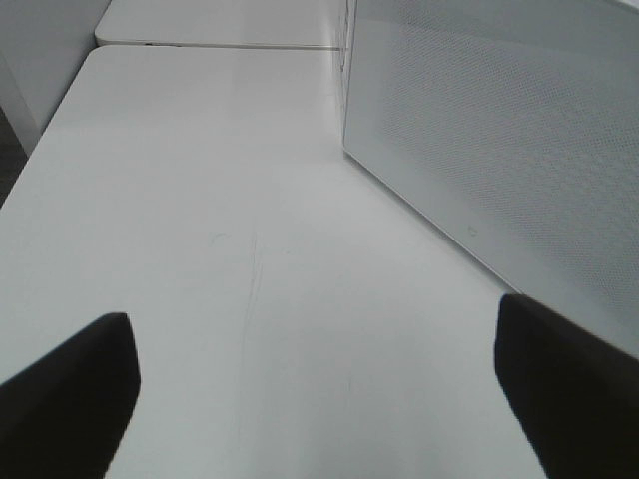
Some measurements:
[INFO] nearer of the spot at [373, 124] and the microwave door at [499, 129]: microwave door at [499, 129]
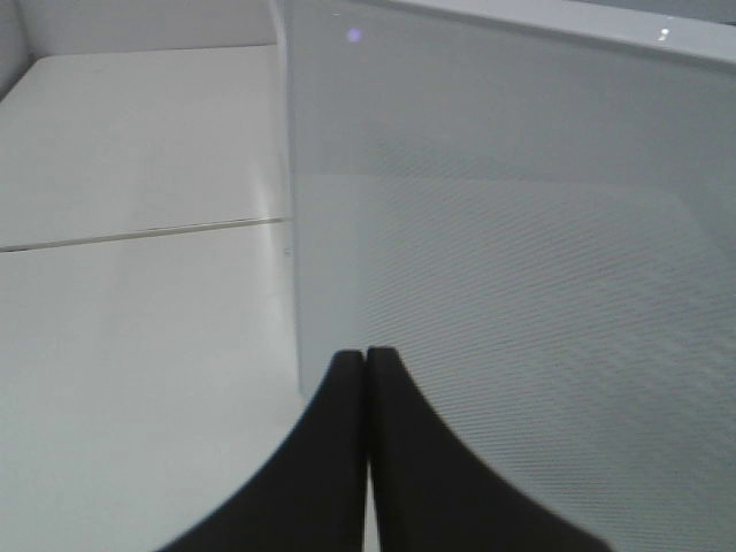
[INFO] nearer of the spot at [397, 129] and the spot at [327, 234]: spot at [397, 129]
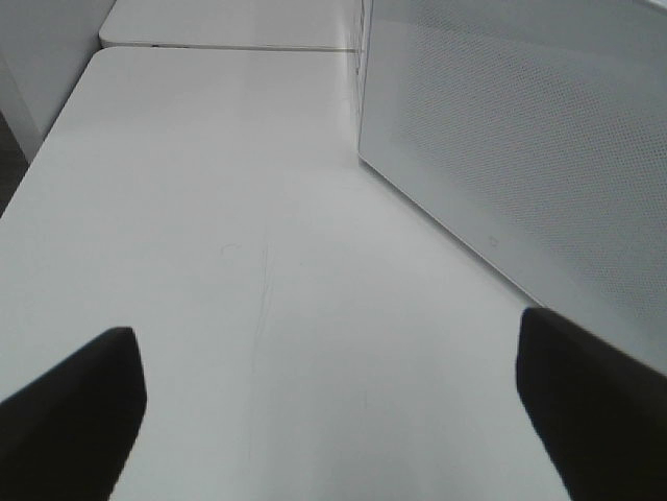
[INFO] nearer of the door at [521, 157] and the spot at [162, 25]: door at [521, 157]
